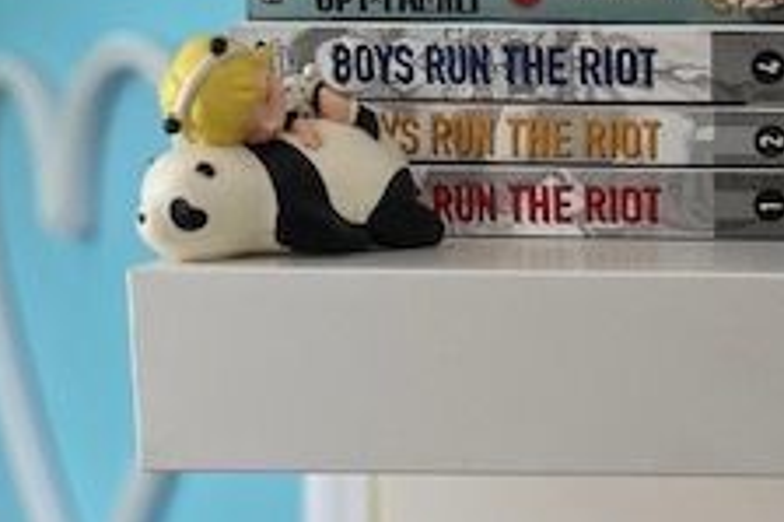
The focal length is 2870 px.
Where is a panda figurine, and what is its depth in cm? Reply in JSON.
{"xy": [271, 166], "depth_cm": 80.3}
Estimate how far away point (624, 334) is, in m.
0.778
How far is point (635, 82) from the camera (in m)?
0.850
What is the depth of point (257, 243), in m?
0.809
